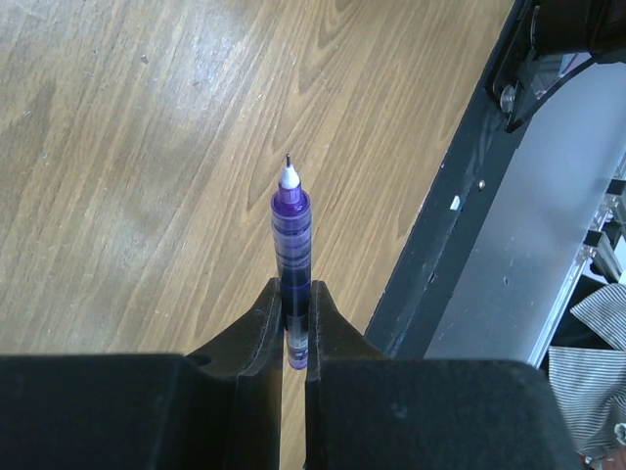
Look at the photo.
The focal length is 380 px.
Camera distance of the spot at pixel [384, 304]? -> 15.8 in
Camera distance of the purple pen at [291, 220]? -> 3.3 in
Camera distance of the spot at pixel [198, 190]? -> 9.7 in
Camera distance of the spot at pixel [502, 61]? -> 15.8 in
Camera distance of the spot at pixel [36, 45]? -> 7.0 in
Camera distance of the spot at pixel [136, 280]? -> 9.3 in
